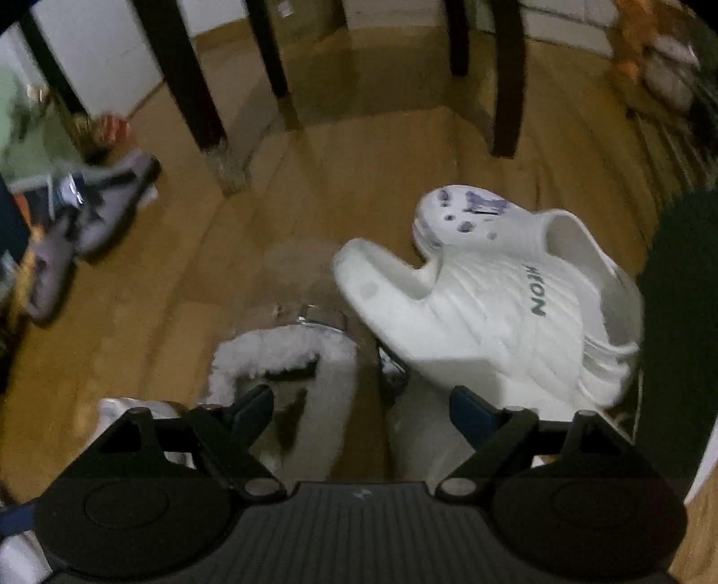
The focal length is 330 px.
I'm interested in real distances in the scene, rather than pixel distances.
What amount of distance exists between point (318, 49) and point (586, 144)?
33.27 inches

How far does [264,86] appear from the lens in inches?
27.58

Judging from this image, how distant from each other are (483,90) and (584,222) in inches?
15.75

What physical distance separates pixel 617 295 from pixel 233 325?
1.227ft

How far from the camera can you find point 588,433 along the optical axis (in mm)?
71

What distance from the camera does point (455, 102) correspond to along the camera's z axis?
1.722 ft

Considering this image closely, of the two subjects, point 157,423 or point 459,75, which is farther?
point 459,75

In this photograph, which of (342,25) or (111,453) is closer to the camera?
(111,453)

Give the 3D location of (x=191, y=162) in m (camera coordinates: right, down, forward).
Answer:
(-0.331, -0.292, 0.553)

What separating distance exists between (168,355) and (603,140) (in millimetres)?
769

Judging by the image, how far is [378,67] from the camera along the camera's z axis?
66.4 cm

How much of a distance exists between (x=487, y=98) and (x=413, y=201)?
36.2cm

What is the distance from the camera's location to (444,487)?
0.057 metres

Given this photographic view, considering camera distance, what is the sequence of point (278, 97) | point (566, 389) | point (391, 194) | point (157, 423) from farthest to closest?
point (278, 97), point (391, 194), point (566, 389), point (157, 423)

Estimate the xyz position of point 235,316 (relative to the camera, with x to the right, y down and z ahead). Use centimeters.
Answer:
(-13.6, 0.5, 34.9)

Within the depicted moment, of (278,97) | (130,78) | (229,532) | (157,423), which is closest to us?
(229,532)

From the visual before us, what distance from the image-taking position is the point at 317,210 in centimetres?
41.4

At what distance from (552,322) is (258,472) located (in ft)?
0.572

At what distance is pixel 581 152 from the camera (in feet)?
1.376

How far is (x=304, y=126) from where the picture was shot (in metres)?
0.541

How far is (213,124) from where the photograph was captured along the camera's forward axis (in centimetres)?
35.9

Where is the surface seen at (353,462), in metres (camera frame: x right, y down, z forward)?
(-0.005, 0.118, 0.244)

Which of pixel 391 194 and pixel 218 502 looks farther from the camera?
pixel 391 194
